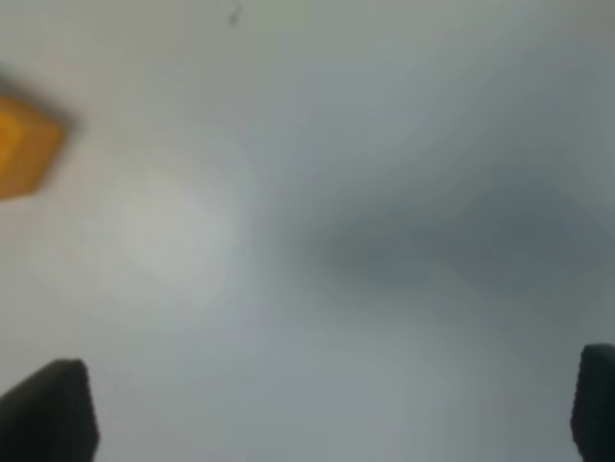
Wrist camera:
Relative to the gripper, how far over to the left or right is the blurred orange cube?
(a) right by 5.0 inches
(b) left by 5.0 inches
b
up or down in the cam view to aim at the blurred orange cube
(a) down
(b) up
b
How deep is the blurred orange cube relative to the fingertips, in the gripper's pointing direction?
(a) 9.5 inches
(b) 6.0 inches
b
